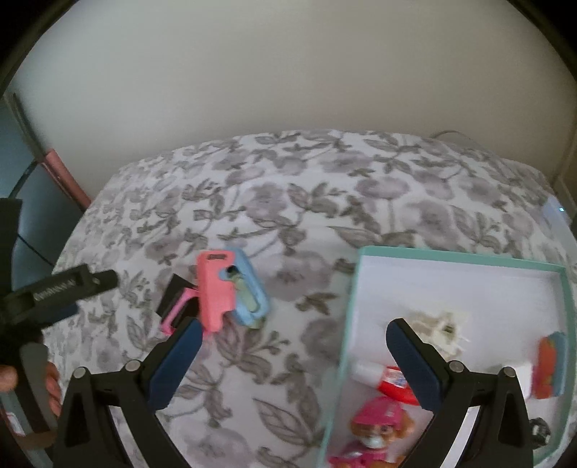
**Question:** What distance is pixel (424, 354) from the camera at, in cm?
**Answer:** About 7.0 cm.

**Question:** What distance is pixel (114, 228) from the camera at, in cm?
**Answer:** About 37.4 cm.

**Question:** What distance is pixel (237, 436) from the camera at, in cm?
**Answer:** About 14.7 cm.

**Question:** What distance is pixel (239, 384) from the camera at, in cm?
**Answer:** About 17.5 cm.

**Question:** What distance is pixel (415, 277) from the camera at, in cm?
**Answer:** About 19.0 cm.

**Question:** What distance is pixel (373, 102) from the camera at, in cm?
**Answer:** About 32.2 cm.

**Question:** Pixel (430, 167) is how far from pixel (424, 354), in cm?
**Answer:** About 30.0 cm.

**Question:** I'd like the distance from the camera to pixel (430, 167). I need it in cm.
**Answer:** 26.6 cm from the camera.

